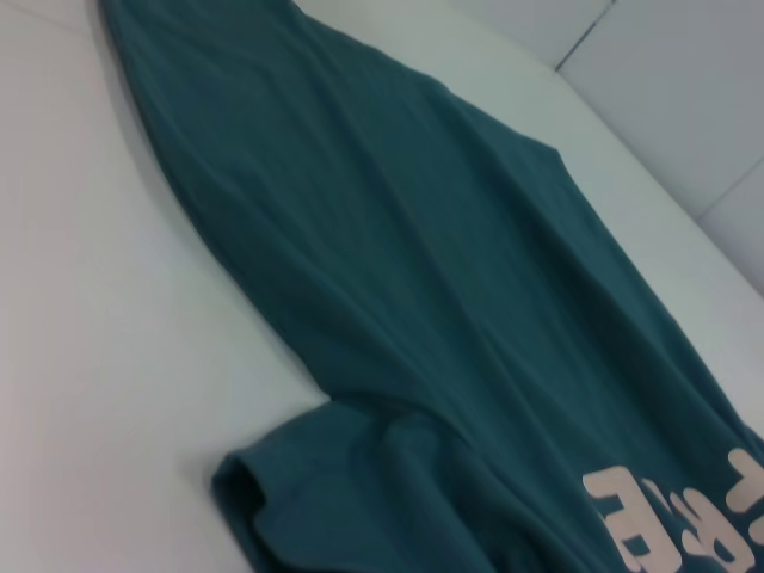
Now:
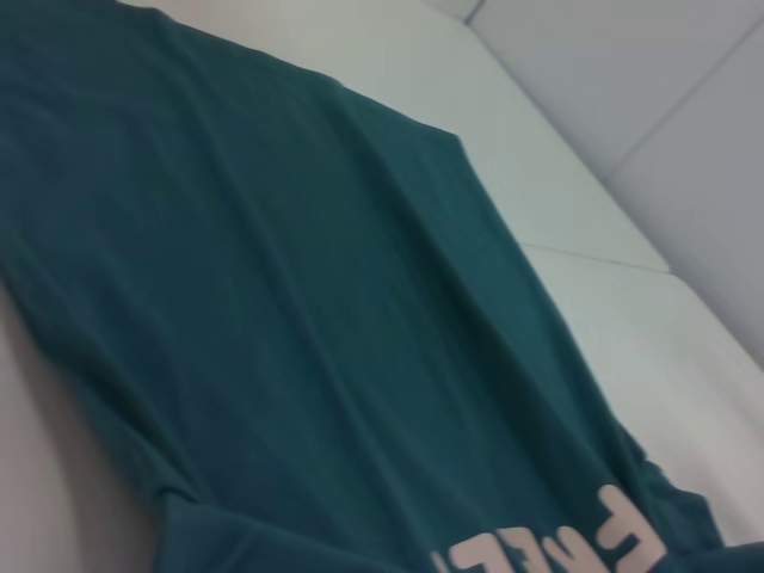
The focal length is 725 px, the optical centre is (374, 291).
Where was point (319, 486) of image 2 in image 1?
[452, 388]
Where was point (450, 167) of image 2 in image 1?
[551, 174]
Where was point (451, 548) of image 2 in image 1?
[585, 476]
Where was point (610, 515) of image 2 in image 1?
[741, 477]
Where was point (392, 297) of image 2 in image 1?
[506, 260]
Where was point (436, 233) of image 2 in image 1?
[546, 213]
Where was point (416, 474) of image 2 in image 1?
[541, 404]
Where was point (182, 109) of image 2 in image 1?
[311, 75]
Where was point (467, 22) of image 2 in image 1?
[557, 69]
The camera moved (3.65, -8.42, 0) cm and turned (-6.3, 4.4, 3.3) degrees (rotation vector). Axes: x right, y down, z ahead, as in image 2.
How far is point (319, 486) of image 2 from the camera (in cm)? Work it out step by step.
In image 1: (452, 388)
Lens distortion: small
Without the rotation = (452, 388) rotated by (6.3, -4.4, -3.3) degrees = (399, 304)
Parallax in y = 304 - 486 = -182 px
Pixels from centre = 304 - 291 = 13 px
Depth = (focal length × move down - pixels from centre × move ahead) / parallax = (725 × (-8.42) - 13 × 0) / (-182) = (-6104.5 - 0) / (-182) = -6104.5 / (-182) = 33.5 cm
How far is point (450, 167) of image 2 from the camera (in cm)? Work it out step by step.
In image 1: (551, 174)
Lens distortion: small
Without the rotation = (551, 174) rotated by (6.3, -4.4, -3.3) degrees = (487, 84)
Parallax in y = 84 - 167 = -83 px
Pixels from centre = 84 - 291 = -207 px
Depth = (focal length × move down - pixels from centre × move ahead) / parallax = (725 × (-8.42) - (-207) × 0) / (-83) = (-6104.5 - 0) / (-83) = -6104.5 / (-83) = 73.5 cm
